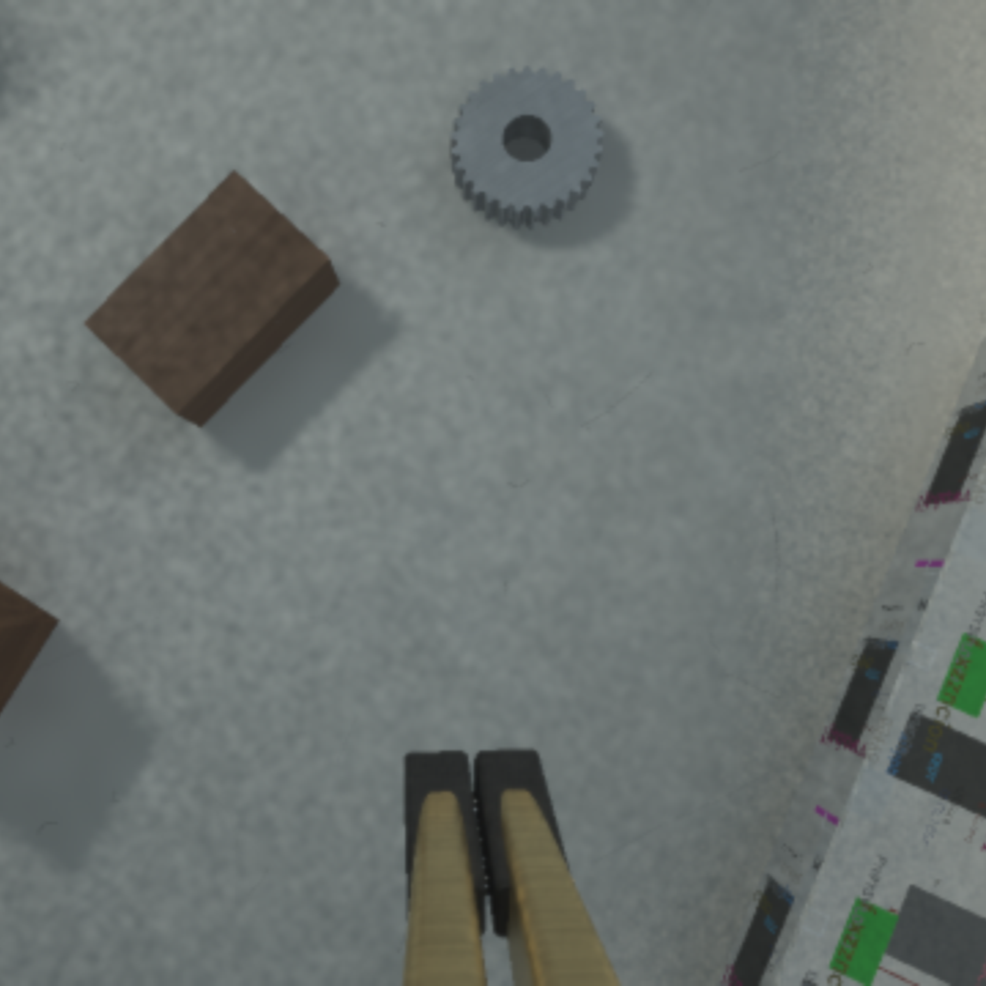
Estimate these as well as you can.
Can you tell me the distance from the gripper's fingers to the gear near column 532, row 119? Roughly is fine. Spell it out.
Nineteen centimetres
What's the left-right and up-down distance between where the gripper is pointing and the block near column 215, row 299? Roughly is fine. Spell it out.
Six centimetres to the left; four centimetres up
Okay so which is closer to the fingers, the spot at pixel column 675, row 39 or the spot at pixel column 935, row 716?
The spot at pixel column 935, row 716
